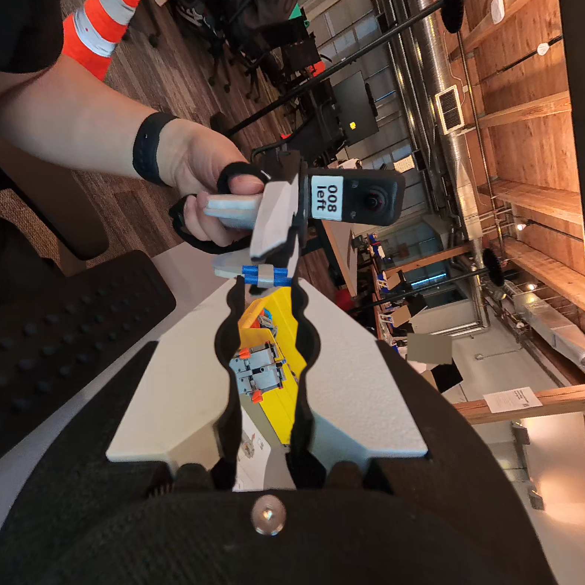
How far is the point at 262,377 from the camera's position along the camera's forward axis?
45.0 centimetres

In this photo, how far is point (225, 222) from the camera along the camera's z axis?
0.761 feet

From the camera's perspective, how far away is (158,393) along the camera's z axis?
7.3 cm

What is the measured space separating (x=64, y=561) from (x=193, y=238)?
246 millimetres

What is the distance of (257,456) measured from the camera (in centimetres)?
52.7

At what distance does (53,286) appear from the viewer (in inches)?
11.12

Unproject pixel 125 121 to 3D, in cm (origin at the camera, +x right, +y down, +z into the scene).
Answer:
(-15.8, -15.9, 27.6)

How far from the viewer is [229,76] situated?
11.206ft

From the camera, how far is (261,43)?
2851 mm

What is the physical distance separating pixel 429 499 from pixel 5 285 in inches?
19.05

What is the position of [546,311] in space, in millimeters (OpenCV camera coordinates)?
(3675, 297, 4676)

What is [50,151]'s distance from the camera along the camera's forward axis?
0.28m

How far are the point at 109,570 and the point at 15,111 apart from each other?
0.37 meters

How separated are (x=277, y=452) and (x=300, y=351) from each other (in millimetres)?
581

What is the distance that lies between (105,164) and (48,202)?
0.689 feet

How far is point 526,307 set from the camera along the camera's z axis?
493.8 centimetres

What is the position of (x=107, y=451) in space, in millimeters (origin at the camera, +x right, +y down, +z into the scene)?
(-40, 34, 60)
